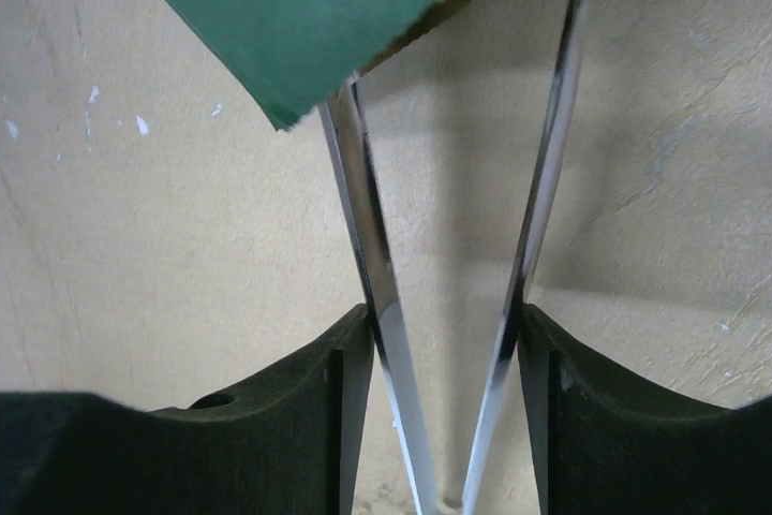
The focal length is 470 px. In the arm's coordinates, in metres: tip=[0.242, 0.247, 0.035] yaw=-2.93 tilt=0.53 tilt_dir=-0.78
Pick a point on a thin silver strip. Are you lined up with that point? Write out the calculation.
Thin silver strip: pixel (564, 86)
Spot straight below the gripper: (467, 279)
Error right in the picture ≈ 0.029 m
Error up in the picture ≈ 0.067 m
Picture right, in the arm's axes = (cos(yaw), sin(yaw)) = (cos(-2.93), sin(-2.93)) = (-0.978, -0.210)
Picture up, in the arm's axes = (-sin(yaw), cos(yaw)) = (0.210, -0.978)
Move = error right × picture right + error up × picture up = 0.029 × (-0.978, -0.210) + 0.067 × (0.210, -0.978) = (-0.014, -0.072) m
Goal = tip + move = (0.242, 0.247) + (-0.014, -0.072) = (0.228, 0.175) m
Length of the move = √((-0.014)² + (-0.072)²) = 0.073 m
Lined up (within 0.02 m)? 0.073 ≥ 0.02, so no
